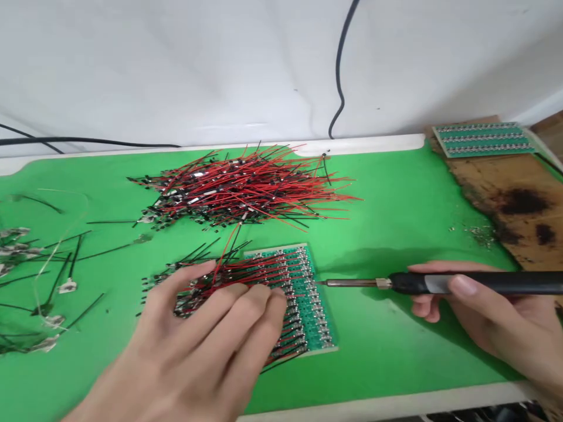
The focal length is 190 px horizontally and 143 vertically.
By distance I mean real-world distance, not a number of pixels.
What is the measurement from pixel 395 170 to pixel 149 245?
330mm

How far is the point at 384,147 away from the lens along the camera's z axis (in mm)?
269

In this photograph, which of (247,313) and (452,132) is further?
(452,132)

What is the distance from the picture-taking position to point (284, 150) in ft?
0.86

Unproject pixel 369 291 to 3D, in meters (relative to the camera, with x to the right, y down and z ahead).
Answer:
(0.092, 0.112, 0.198)

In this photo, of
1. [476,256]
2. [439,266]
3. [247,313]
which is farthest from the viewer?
[476,256]

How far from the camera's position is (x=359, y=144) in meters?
0.27

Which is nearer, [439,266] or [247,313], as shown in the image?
[247,313]

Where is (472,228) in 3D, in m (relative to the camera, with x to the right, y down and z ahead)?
(0.229, 0.029, 0.228)

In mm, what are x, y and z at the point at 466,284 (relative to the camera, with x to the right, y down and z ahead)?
(128, 68, 131)

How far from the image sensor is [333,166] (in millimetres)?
257

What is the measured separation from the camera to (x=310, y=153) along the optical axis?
264 millimetres

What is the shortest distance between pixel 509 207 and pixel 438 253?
124 mm

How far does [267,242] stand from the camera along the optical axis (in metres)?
0.21

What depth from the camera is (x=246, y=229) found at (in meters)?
0.22

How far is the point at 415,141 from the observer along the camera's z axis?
276 millimetres

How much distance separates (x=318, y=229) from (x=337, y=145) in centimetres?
16.4

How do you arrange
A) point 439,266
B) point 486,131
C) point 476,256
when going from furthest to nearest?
1. point 486,131
2. point 476,256
3. point 439,266

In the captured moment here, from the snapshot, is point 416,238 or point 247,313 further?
point 416,238

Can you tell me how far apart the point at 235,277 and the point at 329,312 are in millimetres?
106

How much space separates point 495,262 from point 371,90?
305 mm

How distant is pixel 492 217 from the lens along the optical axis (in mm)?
231

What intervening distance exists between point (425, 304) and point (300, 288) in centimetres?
10.6
